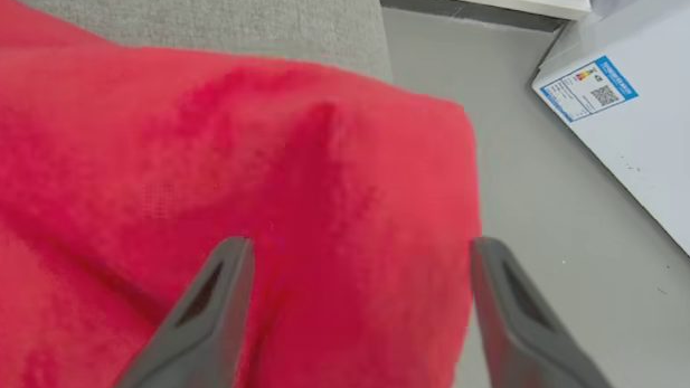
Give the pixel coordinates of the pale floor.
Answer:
(670, 370)

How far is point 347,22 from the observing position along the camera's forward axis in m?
0.259

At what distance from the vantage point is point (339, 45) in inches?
9.89

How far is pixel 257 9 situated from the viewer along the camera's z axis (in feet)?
0.777

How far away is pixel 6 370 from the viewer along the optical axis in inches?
5.74

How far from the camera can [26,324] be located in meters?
0.148

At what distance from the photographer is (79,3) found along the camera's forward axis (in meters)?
0.200

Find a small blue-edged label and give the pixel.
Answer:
(591, 85)
